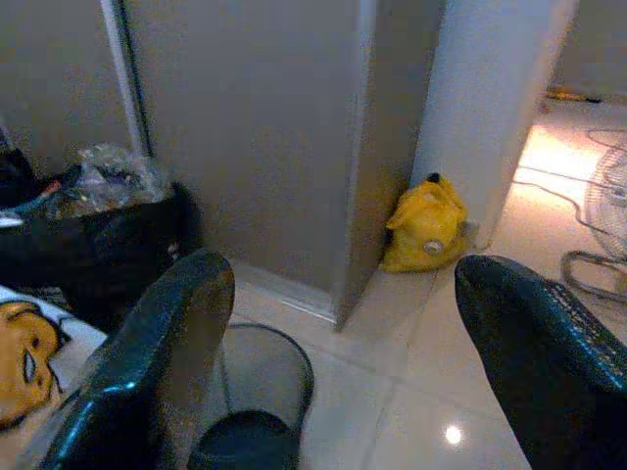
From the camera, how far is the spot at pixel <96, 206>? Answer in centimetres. ~96.2 cm
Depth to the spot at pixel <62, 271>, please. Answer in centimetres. ~94.0 cm
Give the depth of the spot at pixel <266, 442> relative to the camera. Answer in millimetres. ~808 mm
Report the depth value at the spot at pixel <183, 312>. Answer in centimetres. ~7.0 cm
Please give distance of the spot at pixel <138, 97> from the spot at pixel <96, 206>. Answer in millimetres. ~309 mm
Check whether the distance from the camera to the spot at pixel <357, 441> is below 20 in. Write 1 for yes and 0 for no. 0
